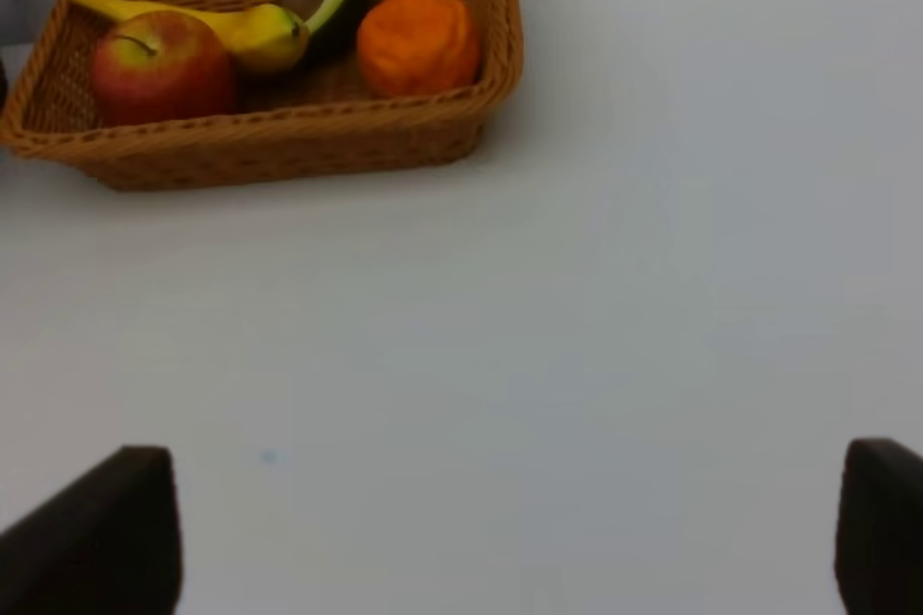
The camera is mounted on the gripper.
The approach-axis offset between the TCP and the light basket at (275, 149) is 39.5 centimetres.
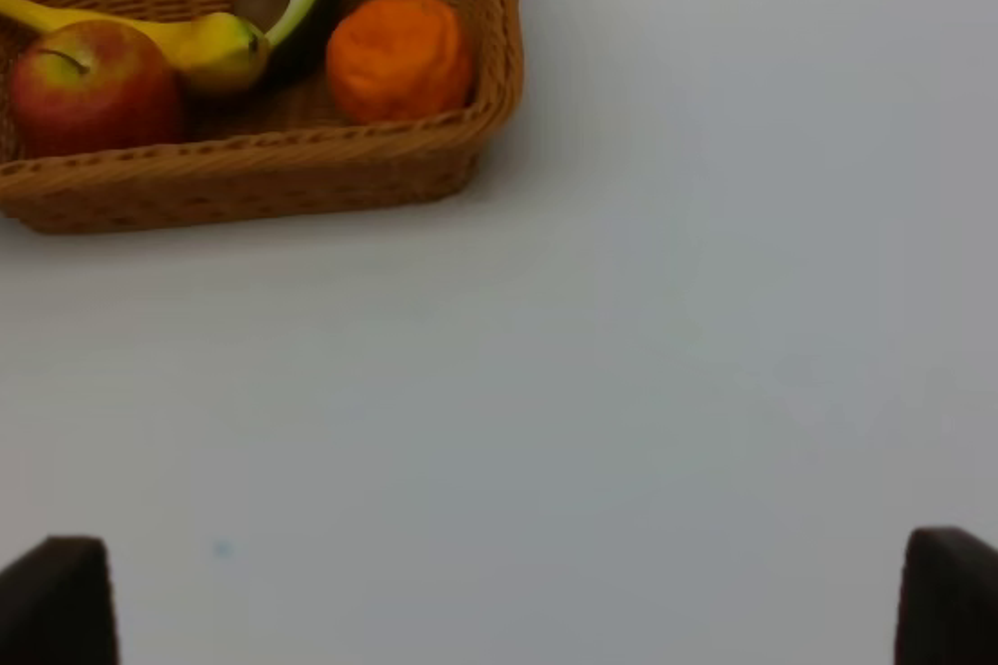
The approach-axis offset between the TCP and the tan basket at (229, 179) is 39.1 centimetres.
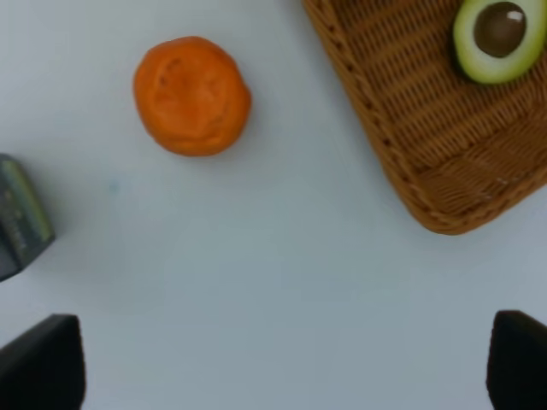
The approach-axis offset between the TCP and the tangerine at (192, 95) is 20.4 centimetres.
